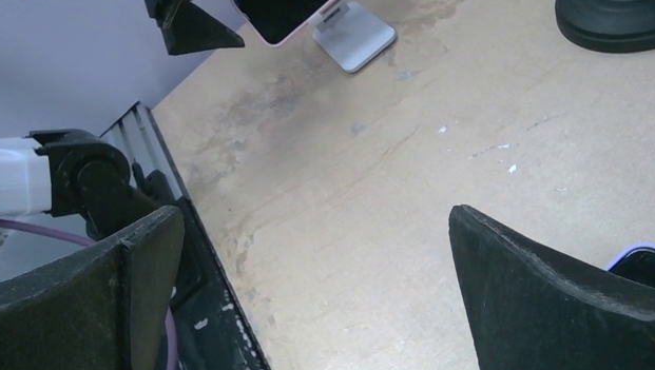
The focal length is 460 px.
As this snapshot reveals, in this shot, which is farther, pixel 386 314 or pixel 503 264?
pixel 386 314

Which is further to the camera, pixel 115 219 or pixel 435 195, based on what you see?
pixel 115 219

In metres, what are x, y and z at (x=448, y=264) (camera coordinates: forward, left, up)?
(0.318, -0.083, -0.054)

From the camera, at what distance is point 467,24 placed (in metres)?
0.431

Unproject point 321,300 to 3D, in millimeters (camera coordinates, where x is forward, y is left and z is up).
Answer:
(354, 5, -88)

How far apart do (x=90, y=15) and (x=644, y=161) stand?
0.633 meters

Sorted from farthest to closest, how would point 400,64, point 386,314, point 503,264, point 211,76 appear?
point 211,76
point 400,64
point 386,314
point 503,264

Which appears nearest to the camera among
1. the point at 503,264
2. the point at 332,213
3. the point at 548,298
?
the point at 548,298

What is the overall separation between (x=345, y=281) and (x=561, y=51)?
0.250 meters

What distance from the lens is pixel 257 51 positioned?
0.606 m

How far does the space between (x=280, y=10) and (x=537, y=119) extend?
26.6 centimetres

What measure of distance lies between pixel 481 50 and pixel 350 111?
13.2 centimetres

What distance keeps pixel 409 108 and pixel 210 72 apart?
345mm

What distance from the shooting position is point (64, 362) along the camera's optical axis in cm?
8.1

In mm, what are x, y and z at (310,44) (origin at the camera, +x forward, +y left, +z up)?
(548, 21, 170)

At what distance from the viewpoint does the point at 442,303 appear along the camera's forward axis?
1.006 feet

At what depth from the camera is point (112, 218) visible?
0.406 meters

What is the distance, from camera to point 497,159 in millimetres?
341

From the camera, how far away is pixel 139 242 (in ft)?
0.374

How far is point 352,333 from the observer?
0.328m

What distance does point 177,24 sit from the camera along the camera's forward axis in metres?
0.436

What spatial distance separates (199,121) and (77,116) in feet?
0.717

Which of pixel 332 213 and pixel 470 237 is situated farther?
pixel 332 213
